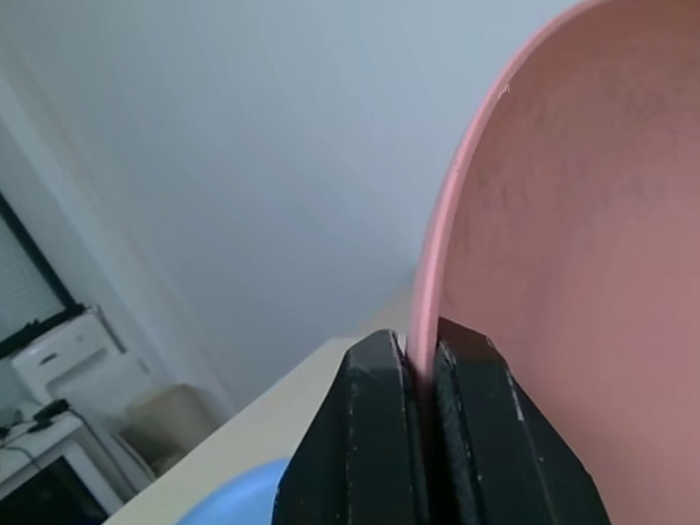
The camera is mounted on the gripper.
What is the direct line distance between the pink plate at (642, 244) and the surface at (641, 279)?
0.009 m.
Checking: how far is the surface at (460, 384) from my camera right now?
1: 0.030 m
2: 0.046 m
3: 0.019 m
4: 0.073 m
4
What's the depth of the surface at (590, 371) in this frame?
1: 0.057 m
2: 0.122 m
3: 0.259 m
2
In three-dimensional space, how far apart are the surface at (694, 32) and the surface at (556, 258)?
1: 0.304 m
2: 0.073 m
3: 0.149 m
2
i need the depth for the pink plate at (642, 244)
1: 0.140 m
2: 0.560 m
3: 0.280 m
1
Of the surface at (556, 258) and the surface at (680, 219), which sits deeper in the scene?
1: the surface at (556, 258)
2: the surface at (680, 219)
2
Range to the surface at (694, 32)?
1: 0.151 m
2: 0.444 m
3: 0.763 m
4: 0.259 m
1
